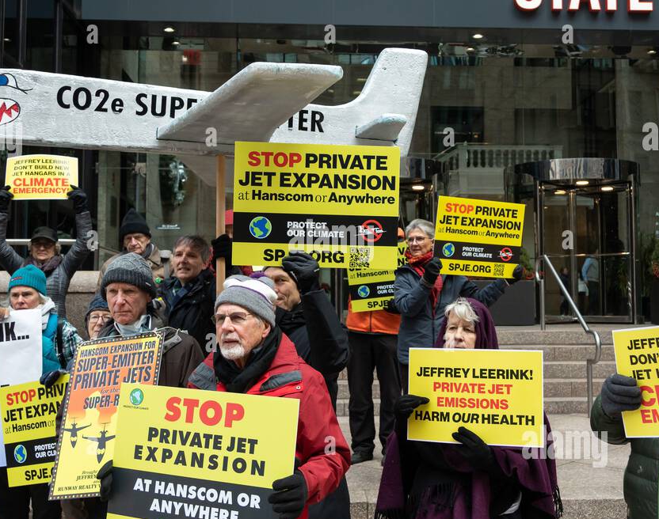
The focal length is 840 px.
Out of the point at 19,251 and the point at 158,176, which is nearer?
the point at 19,251

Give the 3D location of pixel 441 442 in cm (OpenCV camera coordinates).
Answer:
(46, 75, 341)

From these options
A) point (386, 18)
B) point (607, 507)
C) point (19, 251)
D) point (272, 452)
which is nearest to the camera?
point (272, 452)

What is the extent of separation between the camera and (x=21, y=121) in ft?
16.5

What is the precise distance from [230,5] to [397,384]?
30.0 ft

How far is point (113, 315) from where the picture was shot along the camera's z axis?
4044 mm

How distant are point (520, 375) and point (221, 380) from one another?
1212 mm

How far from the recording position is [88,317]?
461 cm

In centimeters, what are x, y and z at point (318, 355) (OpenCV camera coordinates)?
(-5, 45, 389)

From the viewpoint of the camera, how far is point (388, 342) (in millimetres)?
6892

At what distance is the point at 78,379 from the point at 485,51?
12940mm

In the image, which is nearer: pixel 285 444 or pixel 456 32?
pixel 285 444

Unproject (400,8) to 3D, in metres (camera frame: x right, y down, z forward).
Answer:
(1.19, -4.23, 14.21)

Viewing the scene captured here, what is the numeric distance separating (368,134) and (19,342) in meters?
2.81

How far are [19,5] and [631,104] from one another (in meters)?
10.8

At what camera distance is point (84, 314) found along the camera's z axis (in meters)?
8.54

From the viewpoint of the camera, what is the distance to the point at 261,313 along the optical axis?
129 inches

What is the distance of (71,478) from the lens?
11.6 ft

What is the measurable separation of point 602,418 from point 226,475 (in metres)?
1.43

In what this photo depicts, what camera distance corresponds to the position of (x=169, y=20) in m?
14.0

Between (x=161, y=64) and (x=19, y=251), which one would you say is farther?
(x=161, y=64)

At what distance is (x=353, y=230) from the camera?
14.9 feet

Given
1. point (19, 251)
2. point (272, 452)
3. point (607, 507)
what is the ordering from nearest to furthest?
point (272, 452), point (607, 507), point (19, 251)
